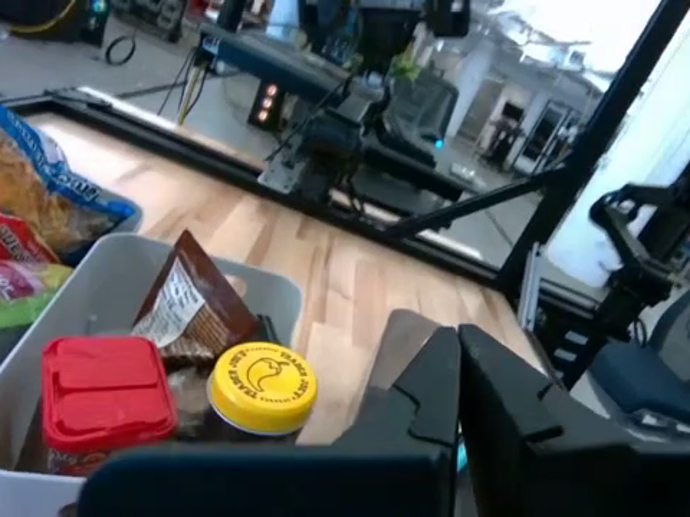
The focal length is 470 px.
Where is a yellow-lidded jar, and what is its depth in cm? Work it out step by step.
Location: (262, 387)
Edges: (216, 365), (310, 412)
Size in the image = sqrt((310 - 216)^2 + (412 - 365)^2) = 105 px
Real size: about 4.6 cm
Distance from the camera = focal length * real size / size in the image = 470 * 4.6 / 105 = 20.6 cm
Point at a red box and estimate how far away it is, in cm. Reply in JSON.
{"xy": [101, 395], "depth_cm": 18.9}
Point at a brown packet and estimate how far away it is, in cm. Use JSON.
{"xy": [186, 310], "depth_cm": 25.6}
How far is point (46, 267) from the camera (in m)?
0.252
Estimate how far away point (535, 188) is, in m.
0.738
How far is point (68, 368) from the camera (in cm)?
19.3
